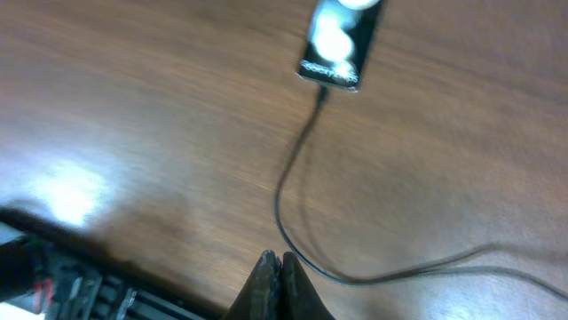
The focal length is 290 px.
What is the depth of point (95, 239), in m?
0.355
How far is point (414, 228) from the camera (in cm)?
29.9
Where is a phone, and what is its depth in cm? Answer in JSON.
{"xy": [346, 19], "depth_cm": 32.0}
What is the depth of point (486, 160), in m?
0.292
